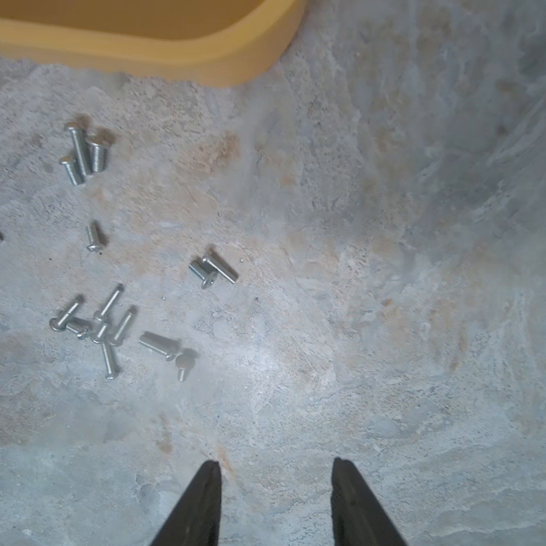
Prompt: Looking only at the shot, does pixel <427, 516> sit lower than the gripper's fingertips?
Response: yes

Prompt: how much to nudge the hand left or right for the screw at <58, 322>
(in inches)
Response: left 5.3

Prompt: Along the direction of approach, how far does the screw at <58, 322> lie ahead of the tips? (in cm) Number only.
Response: 10.2

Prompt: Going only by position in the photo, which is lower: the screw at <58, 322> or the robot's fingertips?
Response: the robot's fingertips

